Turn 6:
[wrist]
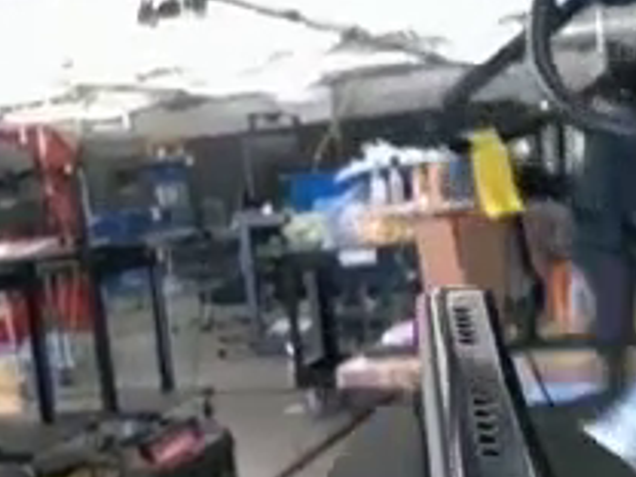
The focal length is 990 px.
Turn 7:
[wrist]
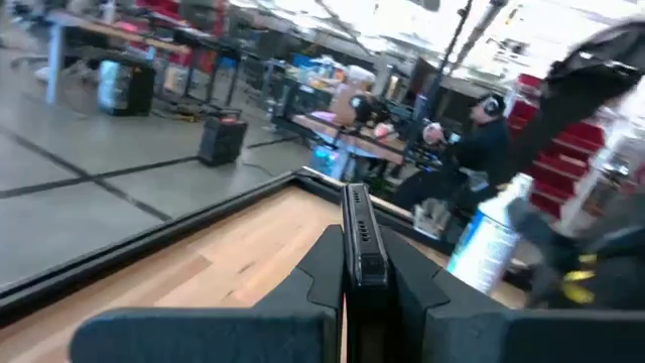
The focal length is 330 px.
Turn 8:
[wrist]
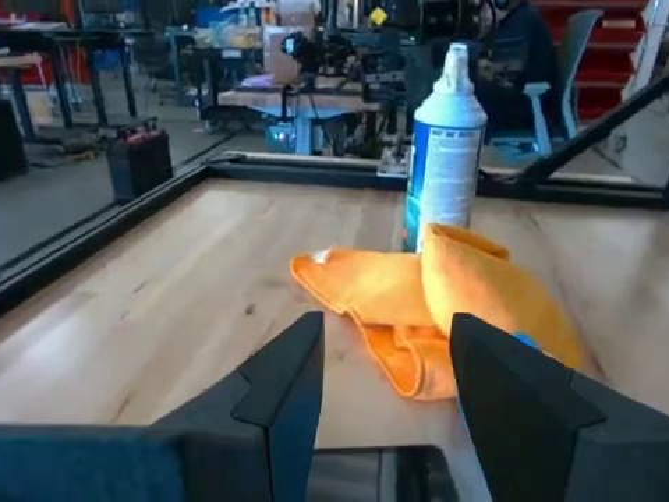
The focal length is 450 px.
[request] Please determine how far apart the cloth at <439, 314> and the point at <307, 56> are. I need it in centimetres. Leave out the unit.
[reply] 218
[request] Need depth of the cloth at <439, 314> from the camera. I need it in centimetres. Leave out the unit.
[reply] 34
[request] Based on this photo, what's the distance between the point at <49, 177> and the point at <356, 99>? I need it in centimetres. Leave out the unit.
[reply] 250
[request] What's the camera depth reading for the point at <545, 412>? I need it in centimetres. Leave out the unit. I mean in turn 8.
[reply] 6
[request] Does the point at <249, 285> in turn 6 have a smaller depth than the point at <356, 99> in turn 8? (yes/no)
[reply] no
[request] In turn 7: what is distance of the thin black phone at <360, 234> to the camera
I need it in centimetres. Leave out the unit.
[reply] 9
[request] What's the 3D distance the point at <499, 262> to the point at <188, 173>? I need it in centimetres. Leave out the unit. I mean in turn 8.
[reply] 53
